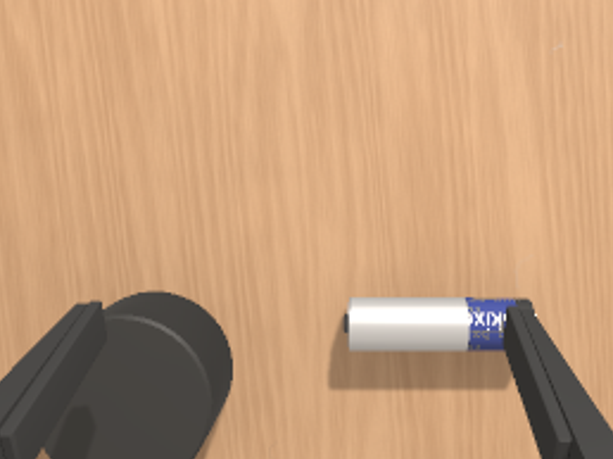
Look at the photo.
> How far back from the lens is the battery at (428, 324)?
6.7 inches
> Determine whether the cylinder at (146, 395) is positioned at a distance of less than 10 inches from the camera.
Yes
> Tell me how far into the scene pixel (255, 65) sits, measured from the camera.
7.0 inches
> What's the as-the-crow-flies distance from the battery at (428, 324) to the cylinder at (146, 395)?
2.9 inches
